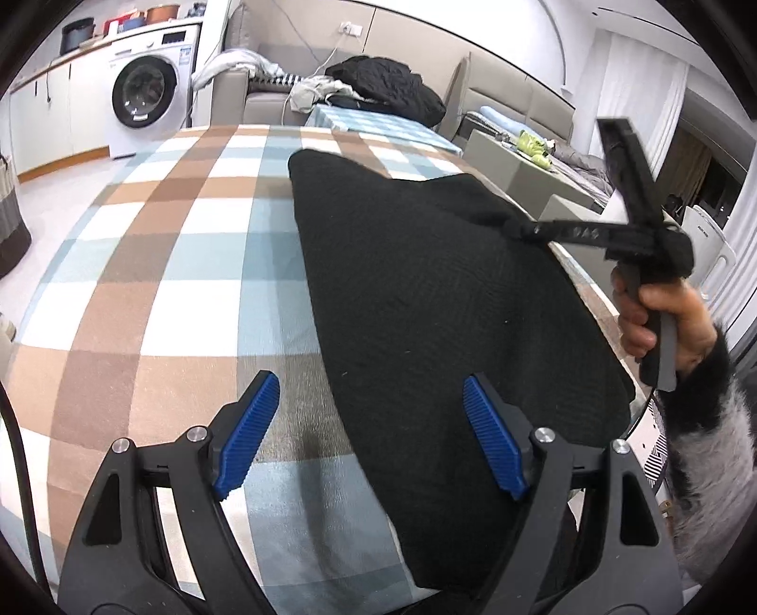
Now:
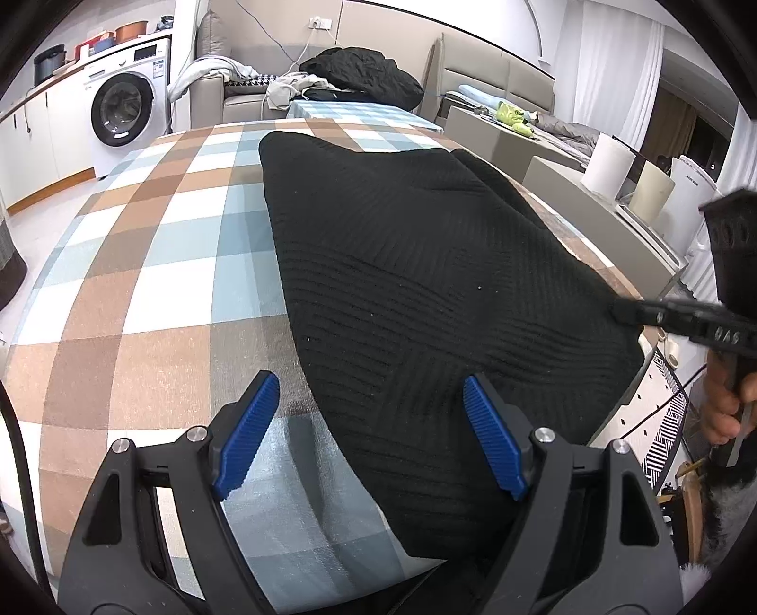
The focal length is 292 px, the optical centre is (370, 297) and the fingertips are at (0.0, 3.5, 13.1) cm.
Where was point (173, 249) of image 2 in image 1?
[194, 265]
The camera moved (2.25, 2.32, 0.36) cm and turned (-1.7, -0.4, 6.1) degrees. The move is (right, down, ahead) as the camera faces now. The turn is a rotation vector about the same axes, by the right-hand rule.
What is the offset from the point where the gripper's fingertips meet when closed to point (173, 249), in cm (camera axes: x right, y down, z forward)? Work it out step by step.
In image 1: (194, 265)
Lens distortion: too large to triangulate
Depth by eye ≈ 20.6 cm
Right of the camera ≈ -16.8 cm
Down from the camera ≈ -4.1 cm
From the fingertips = (right, down, depth) - fingertips = (-16.8, -4.1, 20.6) - (0.0, 3.5, 13.1) = (-16.8, -7.6, 7.5) cm
Between the fingers? no
